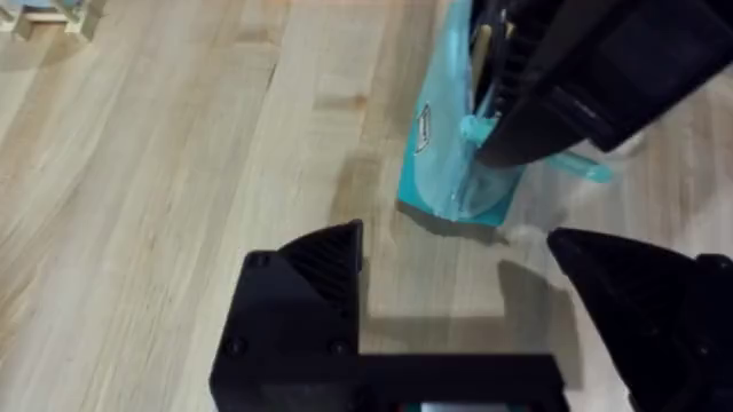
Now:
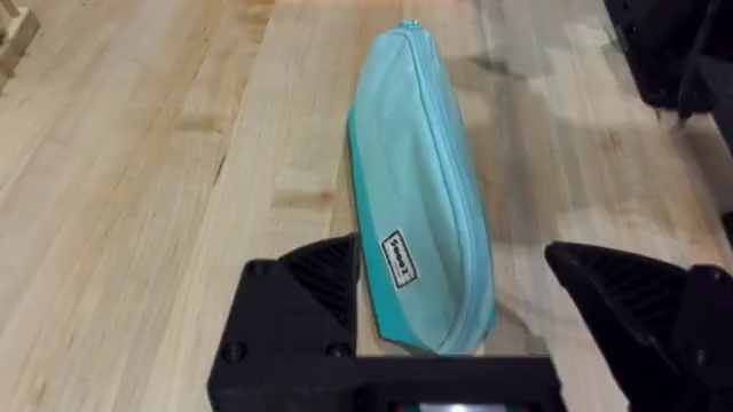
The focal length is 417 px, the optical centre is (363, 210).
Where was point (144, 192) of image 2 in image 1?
[213, 96]
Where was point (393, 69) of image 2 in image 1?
out of view
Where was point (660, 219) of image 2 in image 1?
[696, 121]
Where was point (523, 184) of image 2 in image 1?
hidden
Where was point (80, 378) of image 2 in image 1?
[175, 234]
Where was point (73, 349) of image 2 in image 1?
[169, 214]
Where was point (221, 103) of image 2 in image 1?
[273, 14]
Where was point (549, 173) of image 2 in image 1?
hidden
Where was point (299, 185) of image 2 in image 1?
[337, 90]
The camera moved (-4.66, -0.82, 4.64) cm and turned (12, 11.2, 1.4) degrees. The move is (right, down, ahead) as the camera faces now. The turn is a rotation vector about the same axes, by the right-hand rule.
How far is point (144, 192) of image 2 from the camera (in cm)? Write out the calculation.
Match in image 1: (213, 96)
Lens distortion: small
With the camera's turn undone = (213, 96) rotated by (-12, -11.2, -1.4) degrees = (118, 185)
Shift in x = 118 - 144 = -26 px
Pixels from centre = 118 - 363 = -245 px
Depth = (focal length * move right - pixels from centre * move ahead) / shift = (417 * (-4.66) - (-245) * 4.64) / (-26) = (-1943.22 - (-1136.8)) / (-26) = -806.42 / (-26) = 31.0 cm
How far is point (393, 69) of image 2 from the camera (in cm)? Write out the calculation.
Match in image 1: out of view, so can't triangulate
Depth by eye: about 27.9 cm
